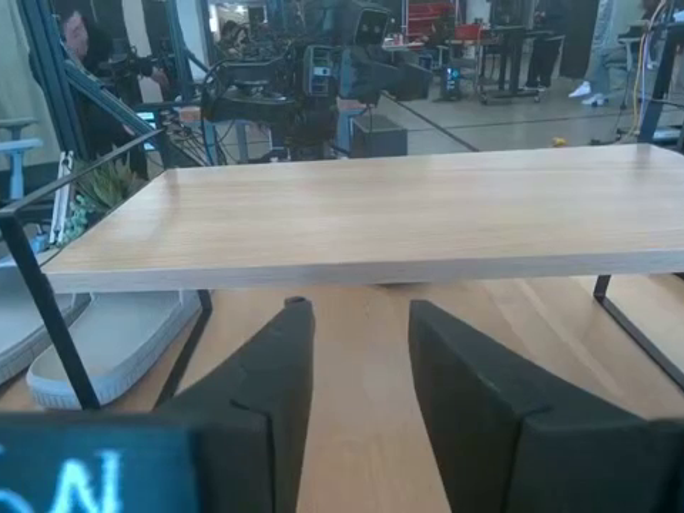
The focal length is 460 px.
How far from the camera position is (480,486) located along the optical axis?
7.1 cm

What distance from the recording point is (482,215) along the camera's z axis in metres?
0.304

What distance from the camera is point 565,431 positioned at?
0.053 meters

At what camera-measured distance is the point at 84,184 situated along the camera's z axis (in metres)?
0.578

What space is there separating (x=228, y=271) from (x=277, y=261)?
27 mm

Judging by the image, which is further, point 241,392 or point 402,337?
point 402,337

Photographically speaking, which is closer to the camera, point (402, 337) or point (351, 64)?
point (402, 337)

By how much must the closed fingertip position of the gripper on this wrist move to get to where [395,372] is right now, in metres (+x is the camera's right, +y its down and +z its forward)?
(0.036, 0.072, 0.255)

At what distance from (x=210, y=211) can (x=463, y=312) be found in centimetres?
25.0

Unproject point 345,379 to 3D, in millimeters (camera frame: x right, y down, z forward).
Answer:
(2, 96, 360)

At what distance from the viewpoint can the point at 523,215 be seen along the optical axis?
11.83 inches

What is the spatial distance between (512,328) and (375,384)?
0.143 meters

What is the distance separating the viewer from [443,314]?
96 millimetres

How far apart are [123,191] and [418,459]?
0.507 metres

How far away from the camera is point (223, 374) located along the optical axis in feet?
0.222

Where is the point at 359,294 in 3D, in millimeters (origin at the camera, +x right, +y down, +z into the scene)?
(18, 39, 482)

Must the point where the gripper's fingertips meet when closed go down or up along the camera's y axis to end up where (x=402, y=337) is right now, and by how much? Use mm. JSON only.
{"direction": "down", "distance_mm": 52}

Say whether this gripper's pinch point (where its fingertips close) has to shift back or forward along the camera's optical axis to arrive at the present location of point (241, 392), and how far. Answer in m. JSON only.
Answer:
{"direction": "back", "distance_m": 0.047}

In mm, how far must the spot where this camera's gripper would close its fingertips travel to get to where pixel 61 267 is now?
213

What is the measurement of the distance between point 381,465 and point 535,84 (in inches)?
144.10

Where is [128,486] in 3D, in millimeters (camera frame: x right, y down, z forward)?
(-17, 18, 35)

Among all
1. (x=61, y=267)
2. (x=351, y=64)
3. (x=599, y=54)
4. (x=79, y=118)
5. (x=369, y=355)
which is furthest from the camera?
(x=599, y=54)

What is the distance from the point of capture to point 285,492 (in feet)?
0.233

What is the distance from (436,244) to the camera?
266 mm

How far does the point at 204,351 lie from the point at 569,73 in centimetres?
372.0

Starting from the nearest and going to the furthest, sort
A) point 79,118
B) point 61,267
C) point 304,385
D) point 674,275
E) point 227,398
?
point 227,398 → point 304,385 → point 61,267 → point 674,275 → point 79,118
